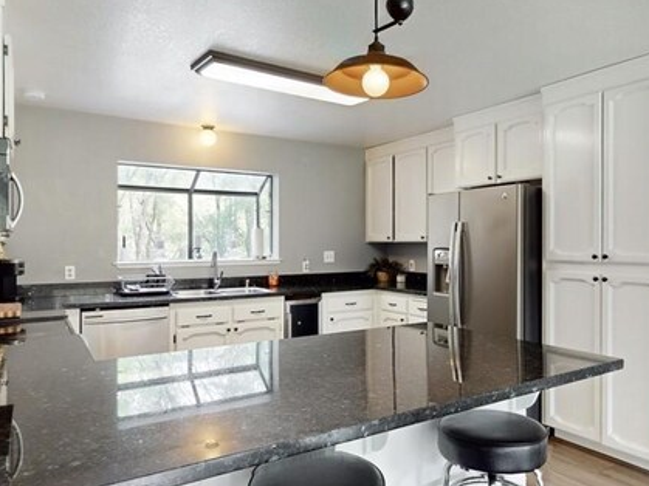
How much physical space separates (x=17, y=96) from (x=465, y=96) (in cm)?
300

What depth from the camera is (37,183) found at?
158 inches

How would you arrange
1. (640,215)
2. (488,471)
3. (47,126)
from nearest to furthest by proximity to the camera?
(488,471)
(640,215)
(47,126)

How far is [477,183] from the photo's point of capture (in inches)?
154

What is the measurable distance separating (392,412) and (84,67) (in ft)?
9.45

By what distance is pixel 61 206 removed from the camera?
13.4 feet

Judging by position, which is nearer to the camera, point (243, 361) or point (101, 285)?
point (243, 361)

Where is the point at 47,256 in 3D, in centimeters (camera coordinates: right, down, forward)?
(-204, 11, 403)

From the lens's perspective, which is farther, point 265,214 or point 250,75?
point 265,214

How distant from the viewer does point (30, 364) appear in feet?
5.66

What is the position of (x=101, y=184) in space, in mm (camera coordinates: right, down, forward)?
(-1716, -441, 4222)

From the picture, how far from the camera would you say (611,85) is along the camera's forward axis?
2.88 meters

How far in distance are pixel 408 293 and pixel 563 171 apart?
1.75 meters

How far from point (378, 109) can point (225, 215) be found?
179cm

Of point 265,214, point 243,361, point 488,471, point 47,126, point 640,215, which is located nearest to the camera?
point 488,471

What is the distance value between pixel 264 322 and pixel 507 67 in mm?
2568

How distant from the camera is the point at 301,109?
3922 millimetres

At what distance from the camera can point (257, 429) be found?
986 mm

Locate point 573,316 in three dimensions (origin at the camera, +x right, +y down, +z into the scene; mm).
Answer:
(1552, 457, 3068)

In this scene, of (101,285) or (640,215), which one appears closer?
(640,215)

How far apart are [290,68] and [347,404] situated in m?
2.32

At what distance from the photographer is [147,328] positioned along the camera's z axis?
373 centimetres

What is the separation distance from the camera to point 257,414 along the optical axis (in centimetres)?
108
